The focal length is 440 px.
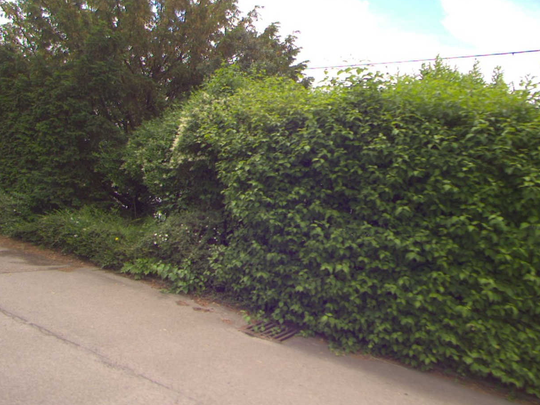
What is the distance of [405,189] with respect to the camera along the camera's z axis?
400 cm

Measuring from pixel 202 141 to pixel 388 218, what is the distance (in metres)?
2.77

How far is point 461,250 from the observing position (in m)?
3.73

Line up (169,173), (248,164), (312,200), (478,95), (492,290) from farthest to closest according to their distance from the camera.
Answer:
(169,173) → (248,164) → (312,200) → (478,95) → (492,290)

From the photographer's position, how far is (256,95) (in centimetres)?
585

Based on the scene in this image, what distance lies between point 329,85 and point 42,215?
18.6 ft

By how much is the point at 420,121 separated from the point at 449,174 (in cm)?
53

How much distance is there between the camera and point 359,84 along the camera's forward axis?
14.5 ft

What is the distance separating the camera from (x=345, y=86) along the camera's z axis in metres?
5.00

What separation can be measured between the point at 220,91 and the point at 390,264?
133 inches

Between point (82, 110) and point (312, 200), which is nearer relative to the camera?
point (312, 200)

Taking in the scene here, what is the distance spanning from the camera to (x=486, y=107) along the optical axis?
3734 millimetres

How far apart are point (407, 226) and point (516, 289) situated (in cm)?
101

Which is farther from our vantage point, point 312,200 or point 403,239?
point 312,200

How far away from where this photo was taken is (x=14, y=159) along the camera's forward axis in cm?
799

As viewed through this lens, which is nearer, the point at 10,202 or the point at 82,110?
the point at 82,110

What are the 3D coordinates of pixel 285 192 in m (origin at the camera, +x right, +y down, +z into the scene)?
(0.17, -0.10, 4.68)

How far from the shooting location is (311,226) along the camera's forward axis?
4.53m

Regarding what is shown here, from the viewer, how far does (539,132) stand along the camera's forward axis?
3.39 meters

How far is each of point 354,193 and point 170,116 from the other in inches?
168

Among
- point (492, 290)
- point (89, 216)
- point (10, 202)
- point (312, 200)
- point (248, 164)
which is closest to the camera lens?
point (492, 290)

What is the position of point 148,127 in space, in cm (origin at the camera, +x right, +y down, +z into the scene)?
(-198, -118, 725)

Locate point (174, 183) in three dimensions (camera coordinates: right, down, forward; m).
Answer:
(-1.46, -0.29, 6.83)
